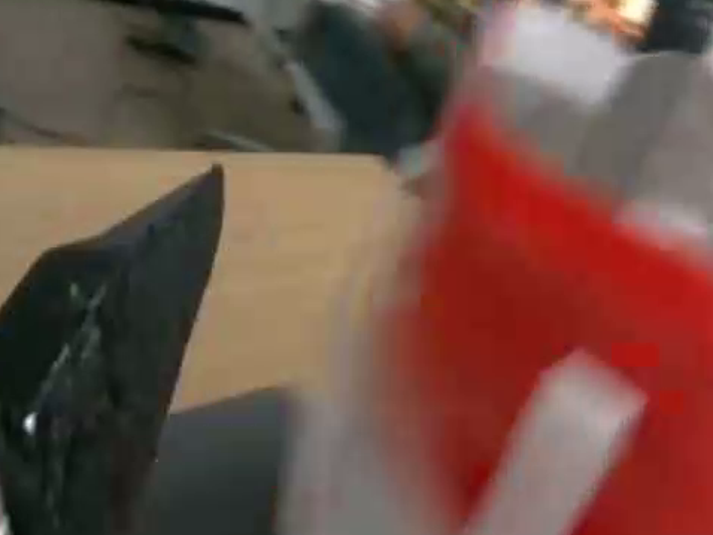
What's the range from the camera to the spot at pixel (348, 476)? Answer in inches. Answer in a sentence.
It's 10.2 inches away.
dist the spot at pixel (133, 383) to the spot at pixel (66, 482)? Answer in inches. Answer in a sentence.
It comes to 0.6 inches.
Which is nearest the camera out of the spot at pixel (416, 130) and the spot at pixel (133, 383)? Answer in a sentence.
The spot at pixel (133, 383) is nearer.
Between the spot at pixel (103, 176) and the spot at pixel (8, 23), what's the distance? Answer in inches. Answer in a sentence.
My estimate is 87.6 inches.
Can you tell how far the spot at pixel (103, 176) is from the camera? Answer in inches. Tell me briefly.
26.6 inches from the camera.
What's the distance between the spot at pixel (348, 476) and the spot at pixel (416, 130)? Answer in inches. Answer in a sentence.
It's about 58.7 inches.
How much more distant than the spot at pixel (66, 482) is the spot at pixel (8, 23)? Answer in inches. Tell me briefly.
Around 98.7 inches deeper.
